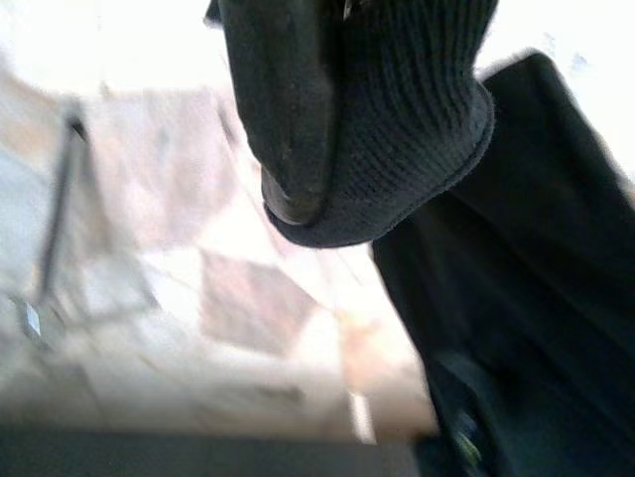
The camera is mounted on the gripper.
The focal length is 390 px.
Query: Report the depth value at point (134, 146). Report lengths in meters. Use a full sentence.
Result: Point (134, 146) has a depth from the camera of 0.760 m.
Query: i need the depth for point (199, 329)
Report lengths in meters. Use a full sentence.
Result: Relative to the camera, point (199, 329) sits at a depth of 0.994 m.
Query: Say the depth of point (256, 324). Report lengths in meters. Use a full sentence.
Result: The distance from the camera to point (256, 324) comes out to 0.998 m.
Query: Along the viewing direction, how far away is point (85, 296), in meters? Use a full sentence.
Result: In this image, the depth of point (85, 296) is roughly 0.933 m.
